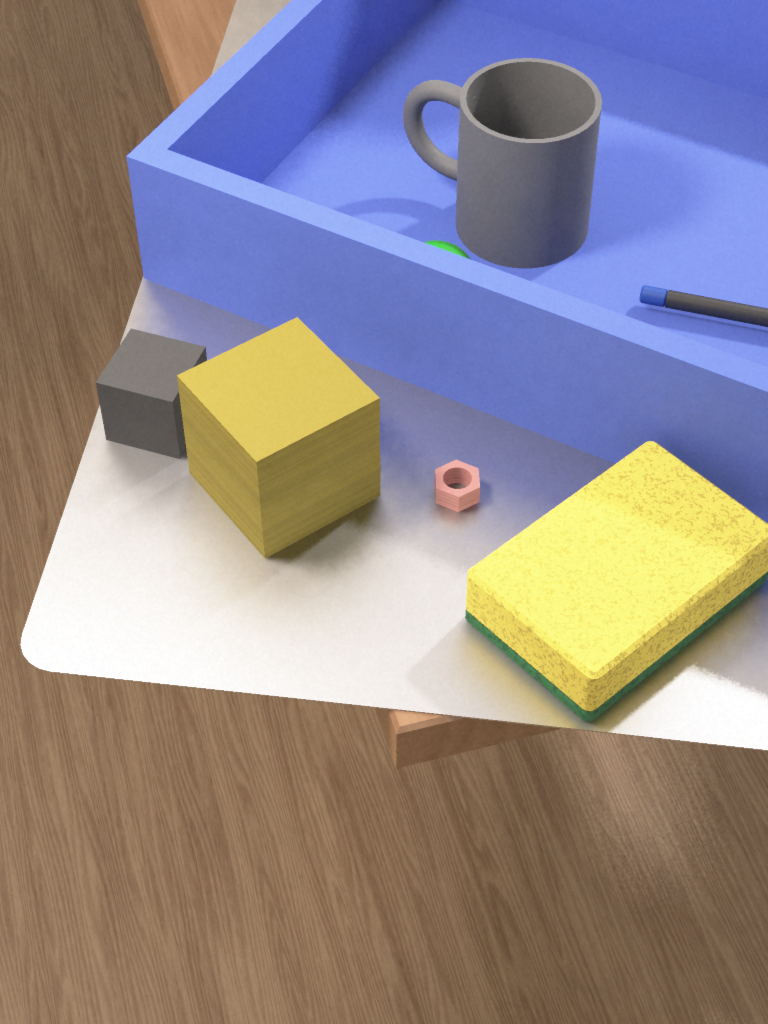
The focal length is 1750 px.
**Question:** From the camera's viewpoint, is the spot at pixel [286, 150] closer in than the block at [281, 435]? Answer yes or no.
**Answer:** no

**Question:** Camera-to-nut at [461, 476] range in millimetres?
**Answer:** 776 mm

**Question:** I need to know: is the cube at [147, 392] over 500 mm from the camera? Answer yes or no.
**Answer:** yes

